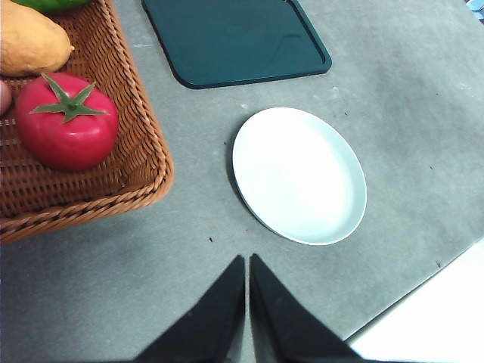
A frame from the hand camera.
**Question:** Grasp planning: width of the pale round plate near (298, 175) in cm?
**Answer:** about 18.9 centimeters

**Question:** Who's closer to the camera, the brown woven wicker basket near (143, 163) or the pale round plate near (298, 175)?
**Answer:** the brown woven wicker basket

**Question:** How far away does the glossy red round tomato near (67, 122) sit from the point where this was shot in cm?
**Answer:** about 27.0 centimeters

